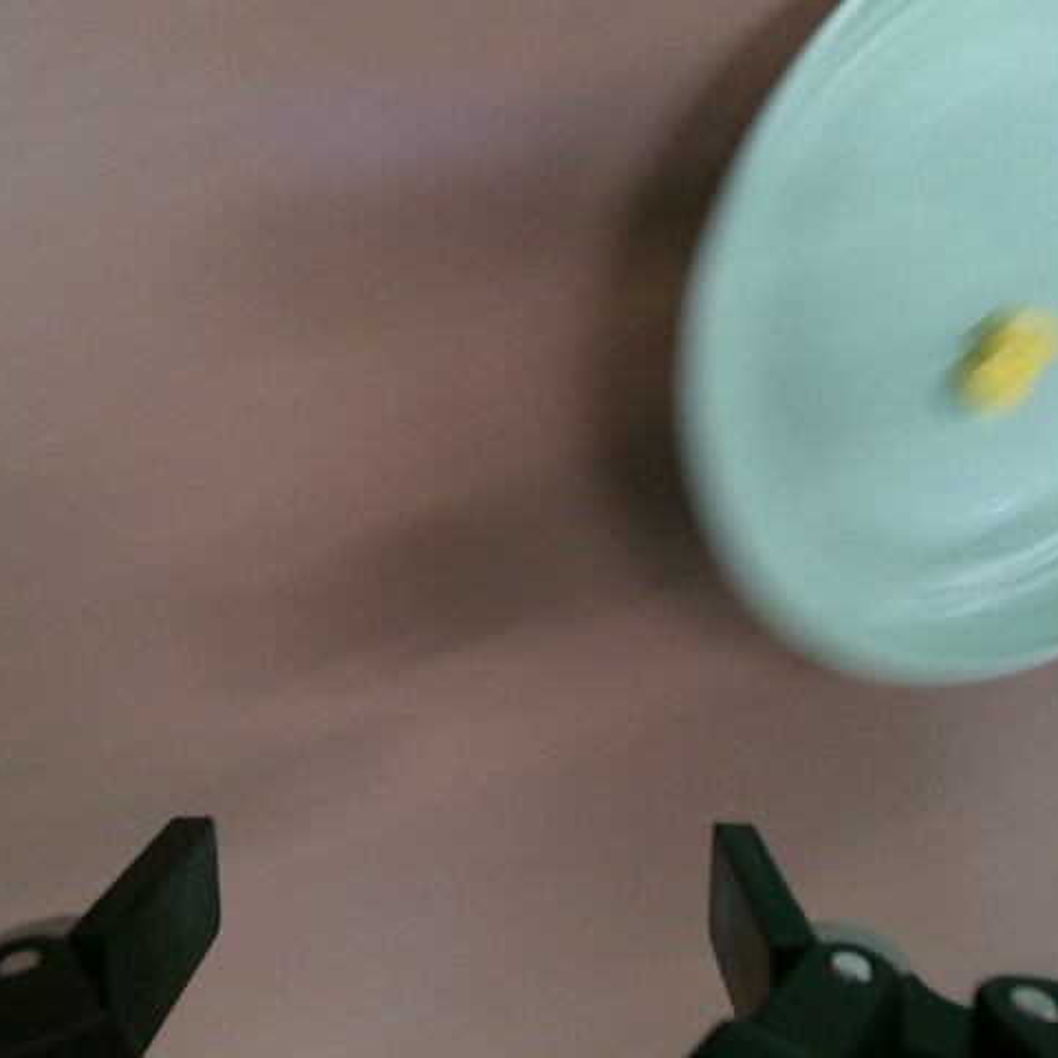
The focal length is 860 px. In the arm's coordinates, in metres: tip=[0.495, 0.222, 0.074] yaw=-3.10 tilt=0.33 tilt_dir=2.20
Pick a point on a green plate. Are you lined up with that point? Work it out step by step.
Green plate: at (812, 441)
Going straight down, the gripper lands at: (430, 638)
Gap right in the image ≈ 0.103 m
Gap up in the image ≈ 0.053 m
Image right, in the arm's axes = (cos(yaw), sin(yaw)) = (cos(-3.10), sin(-3.10)) = (-0.999, -0.042)
Image up, in the arm's axes = (-sin(yaw), cos(yaw)) = (0.042, -0.999)
Move = gap right × image right + gap up × image up = 0.103 × (-0.999, -0.042) + 0.053 × (0.042, -0.999) = (-0.101, -0.057) m
New position = tip + move = (0.495, 0.222) + (-0.101, -0.057) = (0.394, 0.165) m
Distance to move = √((-0.101)² + (-0.057)²) = 0.116 m
Lined up (within 0.02 m)? 0.116 ≥ 0.02, so no
